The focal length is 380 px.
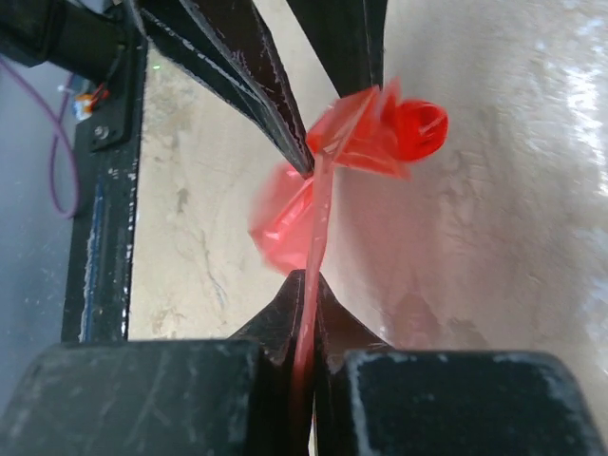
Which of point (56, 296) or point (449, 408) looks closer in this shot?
point (449, 408)

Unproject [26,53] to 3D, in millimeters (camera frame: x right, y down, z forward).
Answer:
(-252, -159, 327)

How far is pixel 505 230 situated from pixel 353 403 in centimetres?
16.8

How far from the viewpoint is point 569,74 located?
0.168 meters

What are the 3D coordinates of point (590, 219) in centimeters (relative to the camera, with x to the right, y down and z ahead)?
(11.8, -0.6, 15.6)

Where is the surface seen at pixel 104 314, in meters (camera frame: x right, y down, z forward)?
(-0.201, 0.079, 0.359)

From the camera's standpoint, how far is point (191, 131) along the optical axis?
1.069 ft

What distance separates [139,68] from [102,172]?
116mm

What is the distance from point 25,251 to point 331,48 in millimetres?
524

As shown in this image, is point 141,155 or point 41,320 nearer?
point 141,155

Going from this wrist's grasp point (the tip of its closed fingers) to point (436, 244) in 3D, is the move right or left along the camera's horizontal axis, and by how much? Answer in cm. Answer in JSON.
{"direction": "right", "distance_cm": 6.6}

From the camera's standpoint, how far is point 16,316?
1.528ft

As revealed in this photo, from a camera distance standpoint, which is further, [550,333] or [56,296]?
[56,296]

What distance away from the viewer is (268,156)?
0.880ft

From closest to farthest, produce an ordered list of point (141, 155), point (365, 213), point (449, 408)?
point (449, 408) < point (365, 213) < point (141, 155)

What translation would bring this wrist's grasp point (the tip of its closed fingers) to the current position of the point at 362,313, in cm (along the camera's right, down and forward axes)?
(3.0, 2.7, 6.1)

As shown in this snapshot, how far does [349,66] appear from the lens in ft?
0.431

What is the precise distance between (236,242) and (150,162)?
0.483 ft

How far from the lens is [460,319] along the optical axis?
0.180 metres

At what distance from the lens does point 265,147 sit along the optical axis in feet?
0.889

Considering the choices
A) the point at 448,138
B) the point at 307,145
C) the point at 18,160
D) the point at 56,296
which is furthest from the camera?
the point at 18,160

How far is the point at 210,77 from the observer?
12.6cm

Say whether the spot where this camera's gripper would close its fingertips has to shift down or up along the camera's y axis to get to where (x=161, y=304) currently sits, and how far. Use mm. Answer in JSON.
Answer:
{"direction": "down", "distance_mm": 42}

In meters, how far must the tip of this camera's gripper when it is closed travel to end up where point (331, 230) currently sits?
0.083

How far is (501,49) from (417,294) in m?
0.131

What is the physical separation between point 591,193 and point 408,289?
92 millimetres

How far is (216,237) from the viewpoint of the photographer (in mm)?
288
